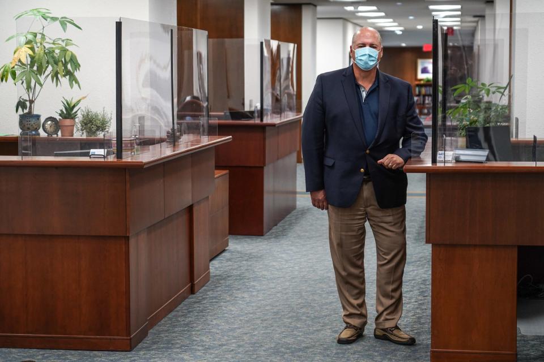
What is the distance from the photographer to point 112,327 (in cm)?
366

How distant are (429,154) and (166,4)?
3729mm

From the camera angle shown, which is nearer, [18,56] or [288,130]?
[18,56]

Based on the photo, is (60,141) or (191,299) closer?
(60,141)

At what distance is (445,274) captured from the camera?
3.35 m

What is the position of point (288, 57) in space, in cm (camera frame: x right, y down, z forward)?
(18, -136, 812)

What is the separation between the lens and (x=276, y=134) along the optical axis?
718 centimetres

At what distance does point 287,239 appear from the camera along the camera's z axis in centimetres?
673

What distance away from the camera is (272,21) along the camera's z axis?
539 inches

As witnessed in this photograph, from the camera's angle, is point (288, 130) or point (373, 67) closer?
point (373, 67)

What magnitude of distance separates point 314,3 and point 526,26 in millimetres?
9937

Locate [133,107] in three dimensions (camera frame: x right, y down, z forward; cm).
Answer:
(-72, -39, 386)

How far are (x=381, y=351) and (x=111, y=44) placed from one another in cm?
200

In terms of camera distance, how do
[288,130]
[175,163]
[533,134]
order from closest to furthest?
1. [533,134]
2. [175,163]
3. [288,130]

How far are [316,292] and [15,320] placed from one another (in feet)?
6.38

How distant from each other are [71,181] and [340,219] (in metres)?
1.33

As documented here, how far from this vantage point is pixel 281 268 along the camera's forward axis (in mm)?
5570

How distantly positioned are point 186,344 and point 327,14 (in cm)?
1327

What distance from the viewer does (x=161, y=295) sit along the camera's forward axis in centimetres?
422

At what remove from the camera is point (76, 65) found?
394 cm

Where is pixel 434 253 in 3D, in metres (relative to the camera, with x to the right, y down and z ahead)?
(0.74, 0.33, 3.35)

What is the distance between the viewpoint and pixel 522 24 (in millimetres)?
3881

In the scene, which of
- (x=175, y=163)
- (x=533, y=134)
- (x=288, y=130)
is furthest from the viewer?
(x=288, y=130)
